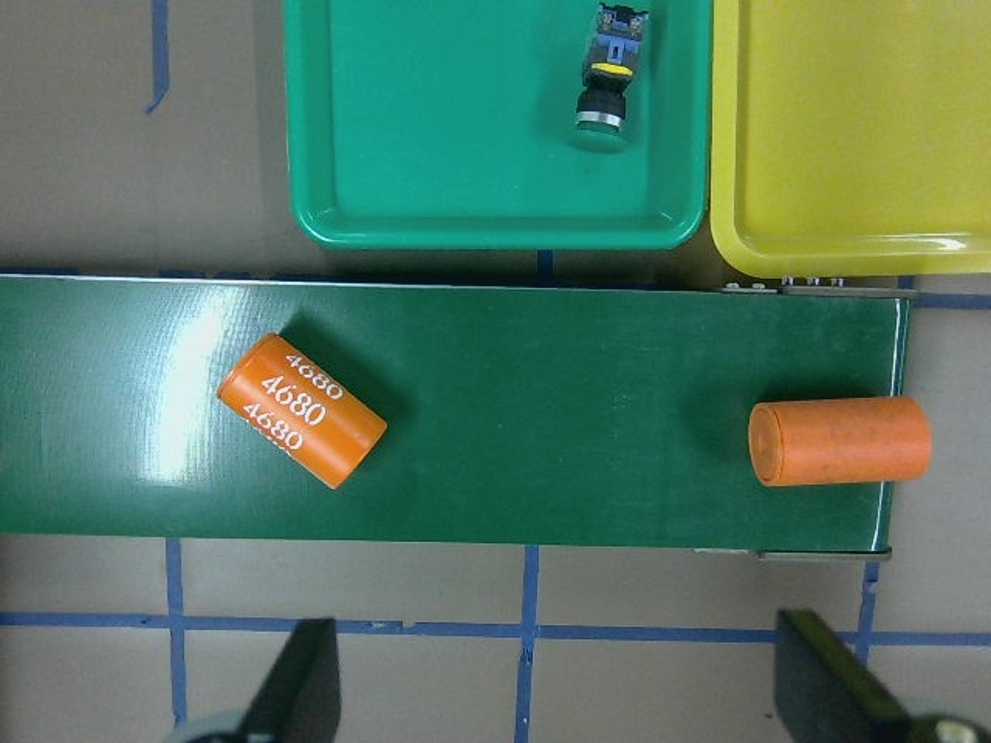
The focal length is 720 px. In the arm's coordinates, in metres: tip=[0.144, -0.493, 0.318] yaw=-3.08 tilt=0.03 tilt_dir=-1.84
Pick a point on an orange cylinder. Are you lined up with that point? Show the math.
Orange cylinder: pixel (298, 406)
Spot straight below the gripper: (517, 435)
Gap right in the picture ~ -0.118 m
Gap up in the picture ~ 0.023 m
Picture right, in the arm's axes = (cos(yaw), sin(yaw)) = (cos(-3.08), sin(-3.08)) = (-0.998, -0.062)
Picture up, in the arm's axes = (-sin(yaw), cos(yaw)) = (0.062, -0.998)
Move = gap right * picture right + gap up * picture up = -0.118 * (-0.998, -0.062) + 0.023 * (0.062, -0.998) = (0.119, -0.016) m
Goal = tip + move = (0.144, -0.493) + (0.119, -0.016) = (0.263, -0.509) m
Distance to move = sqrt(0.119**2 + (-0.016)**2) = 0.120 m
Lined up (within 0.02 m)? 0.120 >= 0.02, so no
